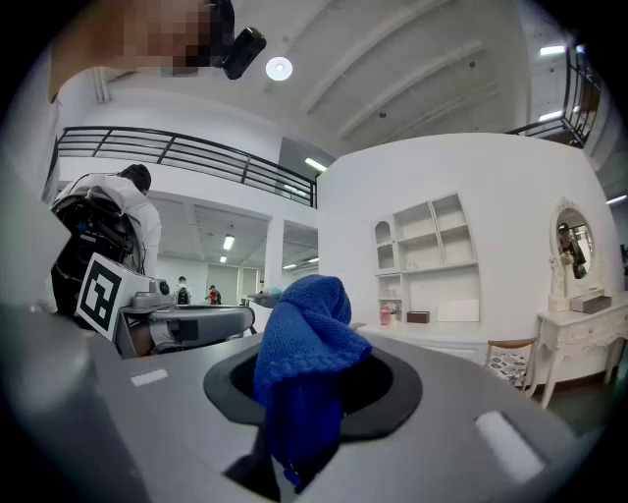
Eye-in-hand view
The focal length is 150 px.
Depth of pixel (323,223) from the viewer?
1: 2.9 m
2: 1.6 m
1
Along the viewing direction, how far away is pixel (259,194)?
1: 2.4 m
2: 1.7 m
1
Would you say pixel (431,251) is behind pixel (288,207), depth-wise, from the camera's view?
1: No
2: Yes
1
From where this photo was taken, how far away is pixel (311,212)?
1: 1.6 m
2: 0.8 m
3: 0.4 m
4: 3.0 m
4
